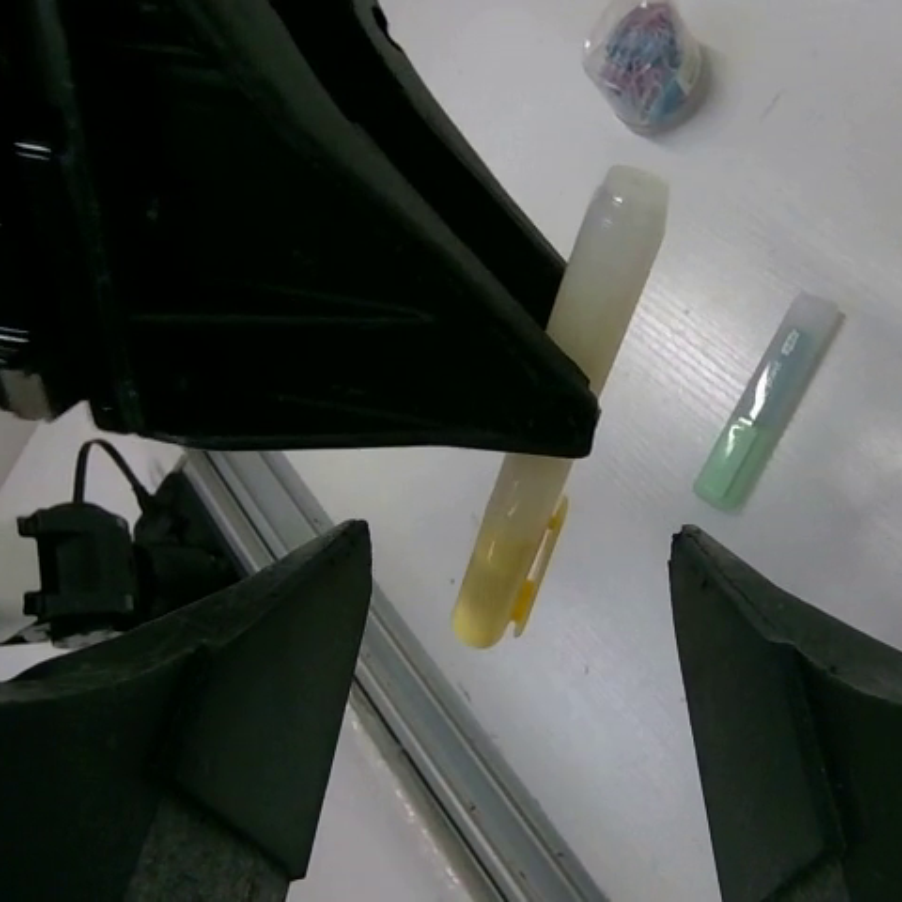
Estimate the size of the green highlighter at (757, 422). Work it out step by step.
Physical size ≈ 11.8 cm
Endpoints: (712, 505), (824, 300)
Size in the image = √((824 - 712)² + (505 - 300)²) = 234 px
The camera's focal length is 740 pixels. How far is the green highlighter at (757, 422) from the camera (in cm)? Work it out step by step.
Depth = focal length · physical size / size in the image = 740 · 11.8 / 234 = 37.3 cm
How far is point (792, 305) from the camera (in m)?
0.379
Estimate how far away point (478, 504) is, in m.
0.462
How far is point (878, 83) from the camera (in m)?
0.379
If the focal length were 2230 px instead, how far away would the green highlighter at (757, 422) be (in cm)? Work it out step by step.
Depth = focal length · physical size / size in the image = 2230 · 11.8 / 234 = 112.5 cm
